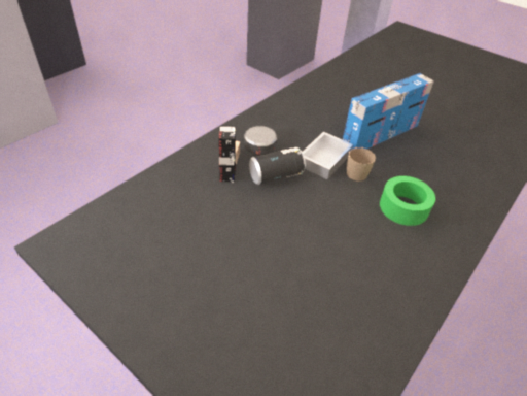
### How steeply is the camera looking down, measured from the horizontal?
44 deg

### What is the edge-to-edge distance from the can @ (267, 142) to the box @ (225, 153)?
7.9 centimeters

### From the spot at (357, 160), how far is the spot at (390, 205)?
17.6 centimeters

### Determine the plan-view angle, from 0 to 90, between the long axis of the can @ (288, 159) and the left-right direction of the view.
24 deg

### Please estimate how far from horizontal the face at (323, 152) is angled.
1 deg

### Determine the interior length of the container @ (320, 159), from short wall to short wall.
11.3 centimeters

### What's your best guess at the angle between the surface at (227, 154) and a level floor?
90 deg

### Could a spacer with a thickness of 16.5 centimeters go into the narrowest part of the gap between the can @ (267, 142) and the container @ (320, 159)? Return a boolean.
False

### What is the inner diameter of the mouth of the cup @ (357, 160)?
6.1 centimeters

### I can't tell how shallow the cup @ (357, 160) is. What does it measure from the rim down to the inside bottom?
5.6 centimeters

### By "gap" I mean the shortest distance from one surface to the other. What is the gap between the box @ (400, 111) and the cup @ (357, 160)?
4.6 centimeters

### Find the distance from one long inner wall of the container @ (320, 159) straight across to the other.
7.5 centimeters

